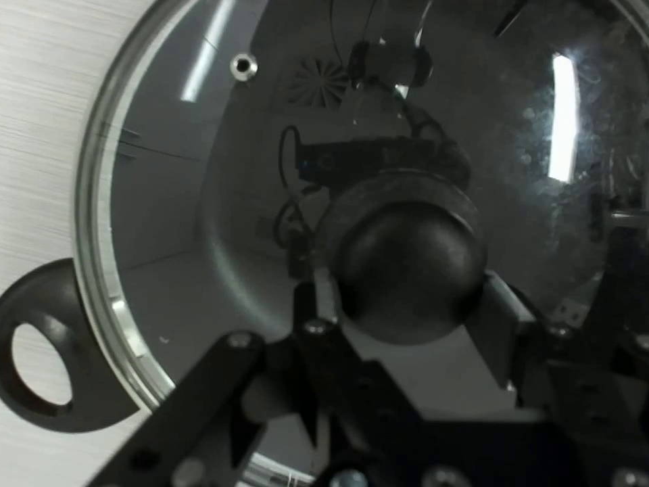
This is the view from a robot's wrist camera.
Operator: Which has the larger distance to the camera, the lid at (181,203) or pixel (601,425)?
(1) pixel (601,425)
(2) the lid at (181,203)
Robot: 2
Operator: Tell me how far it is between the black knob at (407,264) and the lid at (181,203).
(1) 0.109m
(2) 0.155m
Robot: 1
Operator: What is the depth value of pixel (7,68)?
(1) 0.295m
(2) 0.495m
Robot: 1
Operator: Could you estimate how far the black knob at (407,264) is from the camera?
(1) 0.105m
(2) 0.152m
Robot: 2
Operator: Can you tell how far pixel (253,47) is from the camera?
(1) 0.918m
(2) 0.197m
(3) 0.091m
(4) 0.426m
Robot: 2
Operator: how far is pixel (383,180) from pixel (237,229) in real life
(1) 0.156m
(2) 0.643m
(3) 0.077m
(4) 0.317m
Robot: 3
